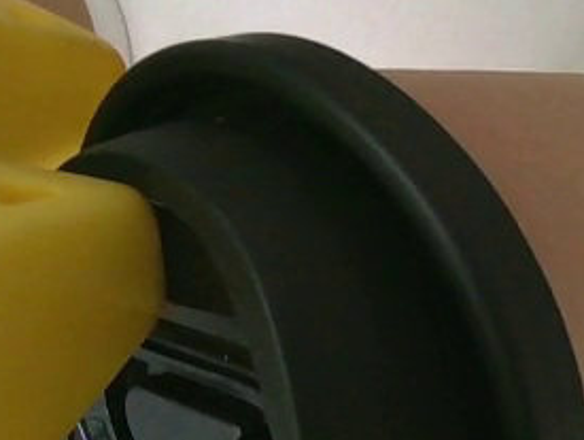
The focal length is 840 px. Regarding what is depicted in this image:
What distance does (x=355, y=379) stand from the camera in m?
0.075

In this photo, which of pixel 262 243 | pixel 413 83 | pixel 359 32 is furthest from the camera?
pixel 359 32

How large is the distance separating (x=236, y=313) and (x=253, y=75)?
2.6 centimetres

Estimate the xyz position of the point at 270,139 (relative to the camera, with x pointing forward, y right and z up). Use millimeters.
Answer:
(88, -2, 8)

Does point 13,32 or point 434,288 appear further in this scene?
point 13,32

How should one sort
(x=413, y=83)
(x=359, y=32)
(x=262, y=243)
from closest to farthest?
(x=262, y=243) < (x=413, y=83) < (x=359, y=32)

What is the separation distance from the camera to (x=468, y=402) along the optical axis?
0.261ft

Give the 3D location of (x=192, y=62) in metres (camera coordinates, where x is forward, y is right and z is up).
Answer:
(0.095, -0.010, 0.017)

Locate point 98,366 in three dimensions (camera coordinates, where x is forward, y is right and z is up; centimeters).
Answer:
(8.7, -1.9, -1.5)

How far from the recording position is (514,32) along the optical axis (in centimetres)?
17.3

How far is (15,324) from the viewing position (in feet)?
0.251

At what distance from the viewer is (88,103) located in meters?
0.128

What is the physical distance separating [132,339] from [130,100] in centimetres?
3.0

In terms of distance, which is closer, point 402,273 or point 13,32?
point 402,273

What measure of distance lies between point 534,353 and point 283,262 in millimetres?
25

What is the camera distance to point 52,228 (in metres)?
0.079

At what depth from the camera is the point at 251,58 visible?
3.50 inches

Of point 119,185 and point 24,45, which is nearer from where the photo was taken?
point 119,185

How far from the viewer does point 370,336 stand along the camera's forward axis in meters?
0.077

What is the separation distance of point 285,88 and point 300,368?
0.029m

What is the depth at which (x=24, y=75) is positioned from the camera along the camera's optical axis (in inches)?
4.88
